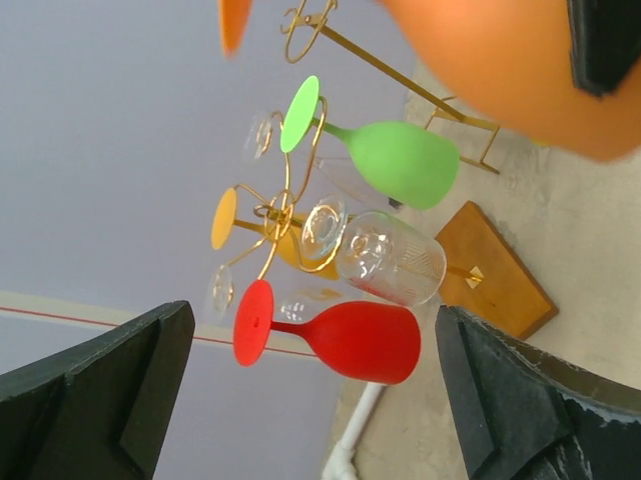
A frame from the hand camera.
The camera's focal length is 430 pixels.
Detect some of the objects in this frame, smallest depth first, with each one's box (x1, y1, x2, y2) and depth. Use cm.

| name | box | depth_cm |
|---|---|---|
| red wine glass | [233, 280, 421, 384] | 40.0 |
| green wine glass | [280, 76, 460, 210] | 42.1 |
| brown wooden block | [436, 202, 558, 339] | 53.5 |
| white pipe | [322, 382, 386, 480] | 70.0 |

